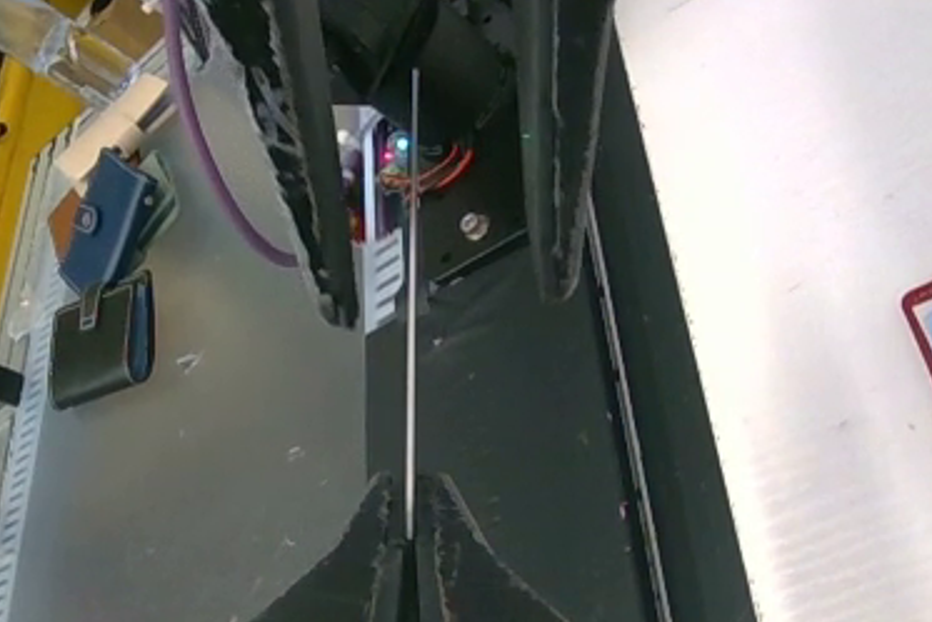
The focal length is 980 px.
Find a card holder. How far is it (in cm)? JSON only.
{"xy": [101, 330], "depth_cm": 65.8}
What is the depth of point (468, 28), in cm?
46.7
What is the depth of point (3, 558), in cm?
68.2
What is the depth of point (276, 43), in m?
0.12
